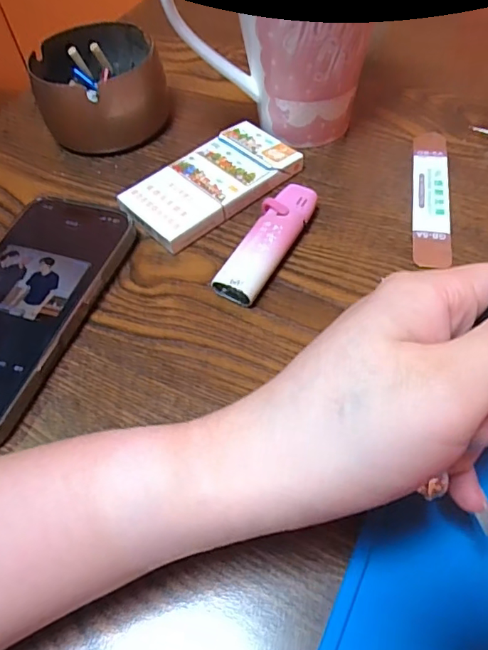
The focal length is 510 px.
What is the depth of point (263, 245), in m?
0.275
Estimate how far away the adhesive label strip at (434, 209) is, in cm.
30.4
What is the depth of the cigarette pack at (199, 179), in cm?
31.6
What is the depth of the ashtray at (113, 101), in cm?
35.8
